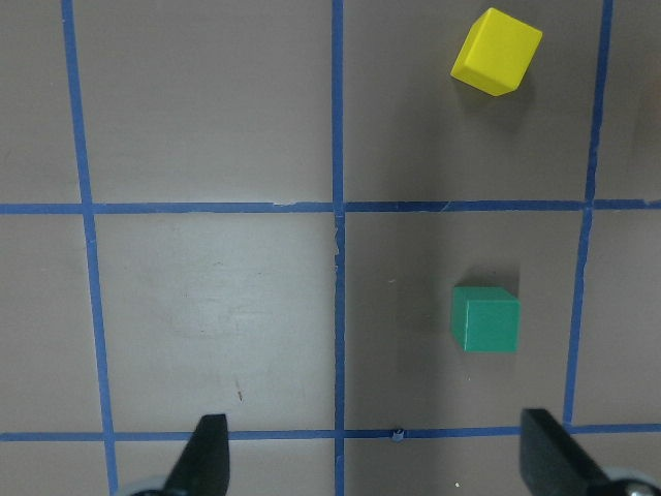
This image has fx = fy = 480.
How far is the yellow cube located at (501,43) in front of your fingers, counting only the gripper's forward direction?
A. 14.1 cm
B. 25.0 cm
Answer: B. 25.0 cm
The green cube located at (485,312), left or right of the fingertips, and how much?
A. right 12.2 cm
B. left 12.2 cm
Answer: A. right 12.2 cm
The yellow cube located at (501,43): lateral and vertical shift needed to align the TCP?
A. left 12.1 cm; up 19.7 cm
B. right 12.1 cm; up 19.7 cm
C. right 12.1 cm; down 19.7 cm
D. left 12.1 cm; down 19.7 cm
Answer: B. right 12.1 cm; up 19.7 cm
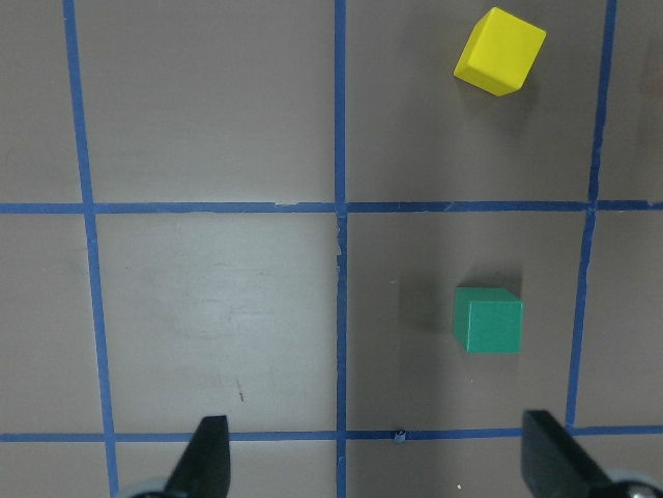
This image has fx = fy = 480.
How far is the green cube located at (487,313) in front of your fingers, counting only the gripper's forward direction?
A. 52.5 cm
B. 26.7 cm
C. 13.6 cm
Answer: B. 26.7 cm
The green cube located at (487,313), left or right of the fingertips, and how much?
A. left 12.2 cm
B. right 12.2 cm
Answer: B. right 12.2 cm
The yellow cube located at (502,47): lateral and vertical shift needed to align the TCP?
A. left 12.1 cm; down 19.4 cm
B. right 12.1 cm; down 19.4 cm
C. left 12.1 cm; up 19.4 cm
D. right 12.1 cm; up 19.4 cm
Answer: D. right 12.1 cm; up 19.4 cm
